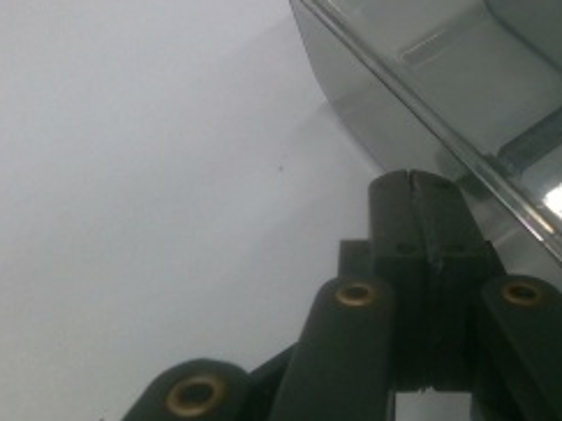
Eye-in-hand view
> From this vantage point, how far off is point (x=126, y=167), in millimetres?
162 mm.
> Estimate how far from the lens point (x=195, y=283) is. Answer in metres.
0.138 m or so.
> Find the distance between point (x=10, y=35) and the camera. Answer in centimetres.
20.6 cm, roughly.
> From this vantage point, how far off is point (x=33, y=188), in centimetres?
It's about 16.7 cm away.
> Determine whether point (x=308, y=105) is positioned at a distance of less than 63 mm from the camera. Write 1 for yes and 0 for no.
0
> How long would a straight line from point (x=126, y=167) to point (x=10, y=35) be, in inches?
~3.5 in
